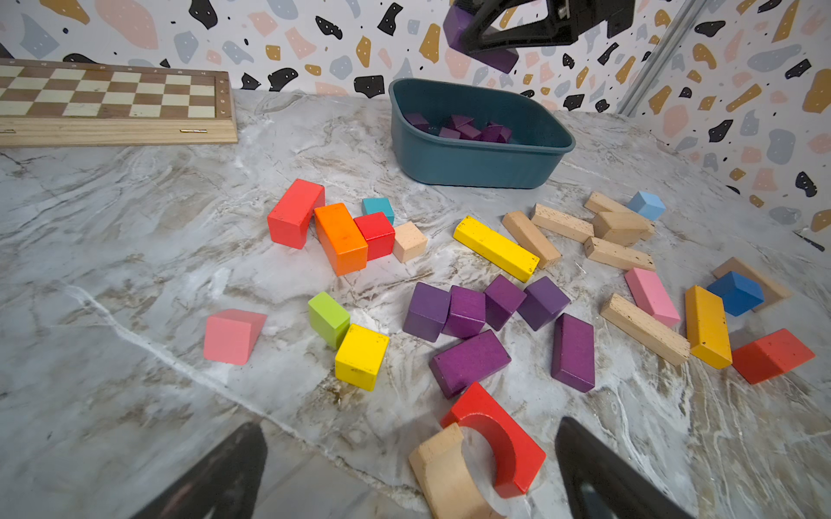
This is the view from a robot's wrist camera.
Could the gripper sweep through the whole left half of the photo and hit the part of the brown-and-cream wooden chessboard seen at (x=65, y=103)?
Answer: yes
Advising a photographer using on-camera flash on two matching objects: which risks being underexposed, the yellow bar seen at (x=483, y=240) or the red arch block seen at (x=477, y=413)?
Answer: the yellow bar
